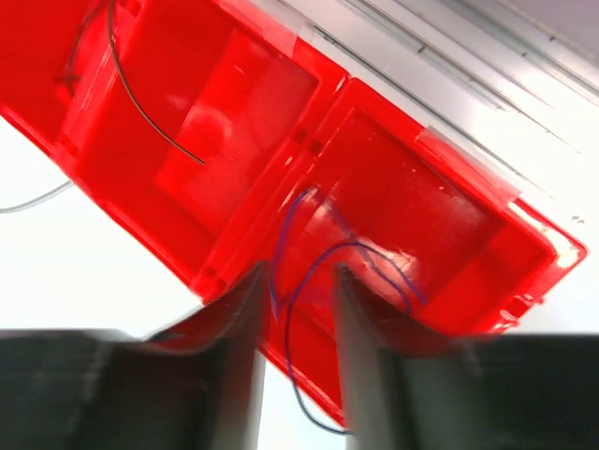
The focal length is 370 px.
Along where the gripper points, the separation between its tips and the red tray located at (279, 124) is 13 cm.
